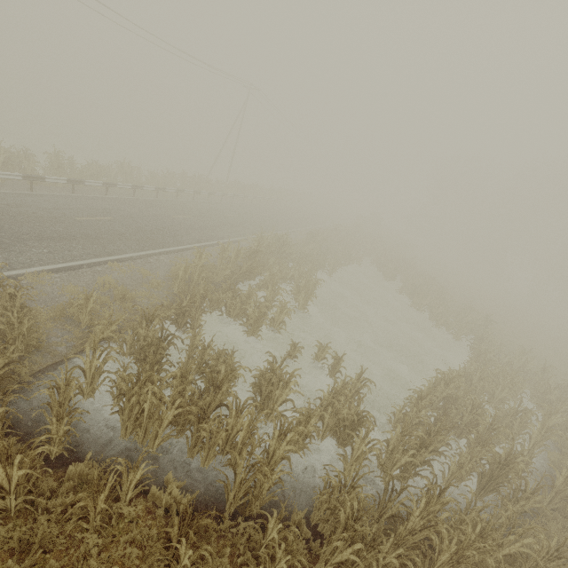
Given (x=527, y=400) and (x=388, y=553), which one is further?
(x=527, y=400)

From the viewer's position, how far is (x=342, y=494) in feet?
17.9

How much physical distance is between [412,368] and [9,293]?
15466 millimetres

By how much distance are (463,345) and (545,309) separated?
32.2m

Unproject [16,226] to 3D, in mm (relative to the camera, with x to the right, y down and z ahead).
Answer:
(-10254, -2194, 10883)

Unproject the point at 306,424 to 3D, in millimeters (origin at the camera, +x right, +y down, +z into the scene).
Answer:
(548, 3405, 6875)

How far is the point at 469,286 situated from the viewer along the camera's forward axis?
114ft

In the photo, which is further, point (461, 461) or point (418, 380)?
point (418, 380)

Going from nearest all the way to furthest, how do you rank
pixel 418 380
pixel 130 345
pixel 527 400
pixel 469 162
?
pixel 130 345, pixel 418 380, pixel 527 400, pixel 469 162

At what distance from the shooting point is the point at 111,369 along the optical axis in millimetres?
7699

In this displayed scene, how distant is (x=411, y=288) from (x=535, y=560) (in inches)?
738

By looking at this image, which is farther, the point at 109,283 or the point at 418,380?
the point at 418,380

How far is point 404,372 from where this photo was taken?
13.6 metres

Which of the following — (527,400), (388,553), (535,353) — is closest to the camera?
(388,553)

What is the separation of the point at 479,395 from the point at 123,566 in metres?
13.5

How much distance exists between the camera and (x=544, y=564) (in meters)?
5.81

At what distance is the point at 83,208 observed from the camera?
14711mm

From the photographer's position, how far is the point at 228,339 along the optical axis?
1112 cm

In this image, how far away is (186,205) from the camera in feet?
73.1
